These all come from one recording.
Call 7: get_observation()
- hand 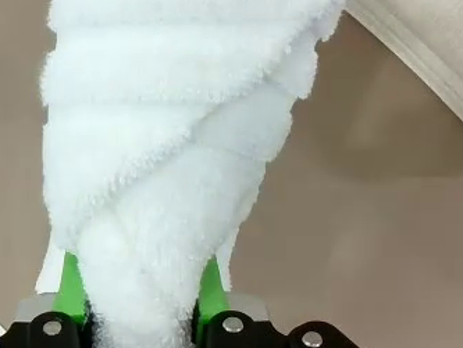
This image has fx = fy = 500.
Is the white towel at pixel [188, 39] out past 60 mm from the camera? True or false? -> True
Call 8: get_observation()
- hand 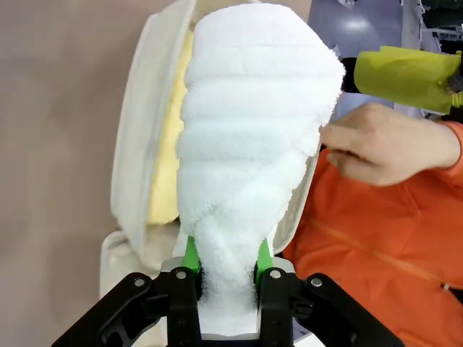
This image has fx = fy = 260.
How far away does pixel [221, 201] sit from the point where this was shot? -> About 111 mm
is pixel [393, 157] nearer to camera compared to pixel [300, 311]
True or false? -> False
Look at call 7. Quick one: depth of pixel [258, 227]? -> About 321 mm
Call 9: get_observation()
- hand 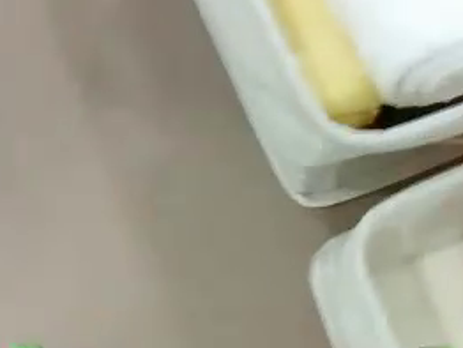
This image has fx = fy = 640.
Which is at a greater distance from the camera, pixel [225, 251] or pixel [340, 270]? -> Pixel [225, 251]
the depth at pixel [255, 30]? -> About 310 mm
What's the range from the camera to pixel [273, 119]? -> About 344 mm
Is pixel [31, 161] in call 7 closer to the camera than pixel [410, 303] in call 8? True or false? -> True
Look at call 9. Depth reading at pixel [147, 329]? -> About 388 mm
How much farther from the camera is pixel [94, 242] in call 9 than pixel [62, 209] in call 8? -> 109 mm
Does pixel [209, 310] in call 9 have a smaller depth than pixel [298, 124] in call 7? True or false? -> False
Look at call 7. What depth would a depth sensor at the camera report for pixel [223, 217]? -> About 117 mm
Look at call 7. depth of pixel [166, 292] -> About 112 mm
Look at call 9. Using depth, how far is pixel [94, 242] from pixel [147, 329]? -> About 65 mm
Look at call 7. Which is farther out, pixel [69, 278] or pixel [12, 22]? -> Pixel [12, 22]
